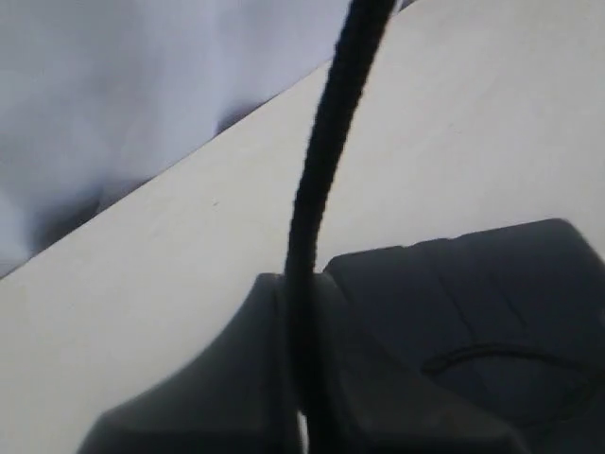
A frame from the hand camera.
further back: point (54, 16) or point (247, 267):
point (247, 267)
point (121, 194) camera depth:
402 millimeters
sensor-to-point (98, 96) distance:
318 millimeters
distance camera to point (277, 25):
437 millimeters
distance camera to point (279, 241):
394 millimeters
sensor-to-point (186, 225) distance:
391 millimeters
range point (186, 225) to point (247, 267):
65 millimeters
